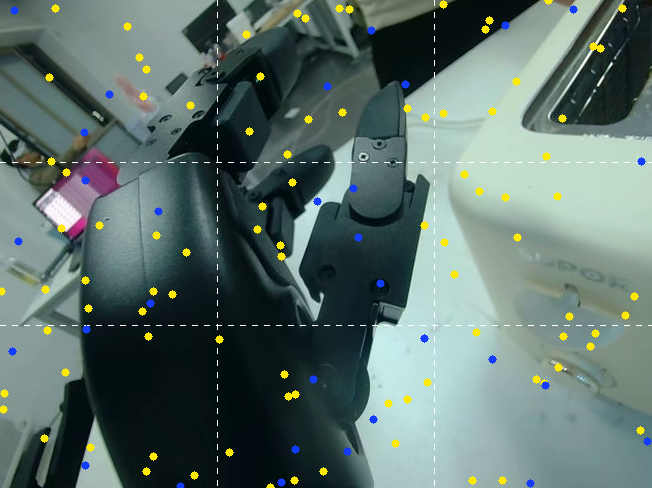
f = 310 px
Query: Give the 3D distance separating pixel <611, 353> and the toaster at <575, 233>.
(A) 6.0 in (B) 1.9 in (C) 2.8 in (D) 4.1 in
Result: C
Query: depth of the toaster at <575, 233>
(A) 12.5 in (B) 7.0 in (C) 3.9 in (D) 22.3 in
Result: C
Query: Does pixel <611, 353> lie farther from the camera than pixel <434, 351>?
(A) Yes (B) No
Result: B
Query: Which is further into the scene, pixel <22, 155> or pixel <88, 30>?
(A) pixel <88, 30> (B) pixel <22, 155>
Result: A
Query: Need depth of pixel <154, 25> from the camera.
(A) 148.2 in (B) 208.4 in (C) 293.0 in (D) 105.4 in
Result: D
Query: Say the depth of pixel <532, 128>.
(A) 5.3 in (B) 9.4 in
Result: A
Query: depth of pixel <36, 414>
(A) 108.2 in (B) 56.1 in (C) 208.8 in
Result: B
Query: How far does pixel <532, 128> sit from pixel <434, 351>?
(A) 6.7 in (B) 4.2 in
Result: A
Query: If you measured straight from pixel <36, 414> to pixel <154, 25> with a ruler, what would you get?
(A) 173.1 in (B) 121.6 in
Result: B
